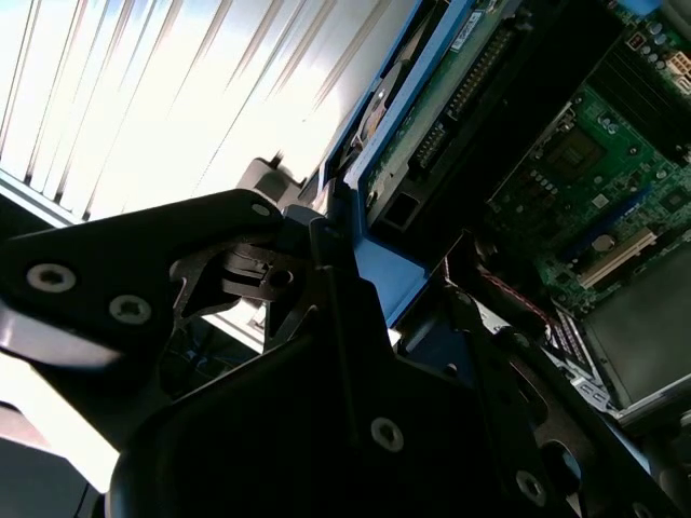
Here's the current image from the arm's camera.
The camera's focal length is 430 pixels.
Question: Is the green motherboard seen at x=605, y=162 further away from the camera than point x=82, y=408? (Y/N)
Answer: Y

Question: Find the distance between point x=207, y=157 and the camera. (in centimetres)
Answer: 47.7cm.

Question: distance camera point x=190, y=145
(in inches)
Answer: About 18.6in.

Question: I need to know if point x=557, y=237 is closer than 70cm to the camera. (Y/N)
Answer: Y

